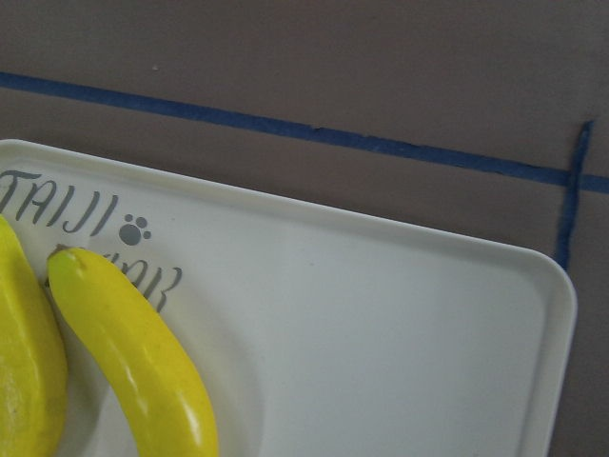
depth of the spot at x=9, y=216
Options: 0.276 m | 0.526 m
0.276 m
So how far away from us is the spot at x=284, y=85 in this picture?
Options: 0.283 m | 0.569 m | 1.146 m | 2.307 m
0.283 m
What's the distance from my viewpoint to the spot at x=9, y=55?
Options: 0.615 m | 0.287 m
0.287 m
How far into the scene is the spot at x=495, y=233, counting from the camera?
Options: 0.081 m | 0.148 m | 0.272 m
0.272 m
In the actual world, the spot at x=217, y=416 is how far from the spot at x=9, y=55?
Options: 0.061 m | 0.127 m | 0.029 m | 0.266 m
0.266 m
